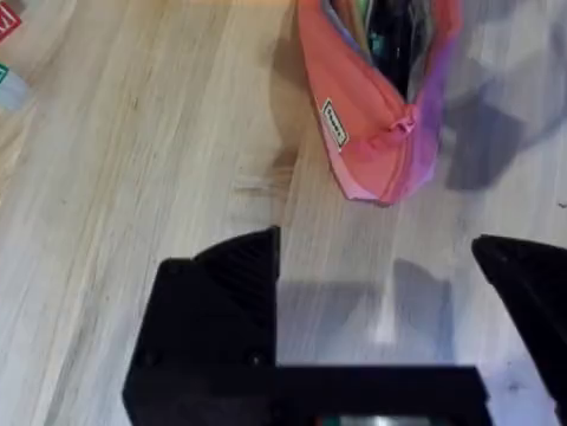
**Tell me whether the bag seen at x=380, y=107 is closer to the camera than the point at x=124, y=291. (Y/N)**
Y.

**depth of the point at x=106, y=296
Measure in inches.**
About 13 in from the camera.

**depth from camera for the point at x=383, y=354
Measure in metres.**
Approximately 0.33 m.

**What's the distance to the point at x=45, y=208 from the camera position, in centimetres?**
Approximately 35 cm.

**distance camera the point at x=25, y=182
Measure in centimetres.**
36 cm or so.

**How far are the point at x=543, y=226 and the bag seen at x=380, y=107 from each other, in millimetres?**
About 182 mm, straight-line.

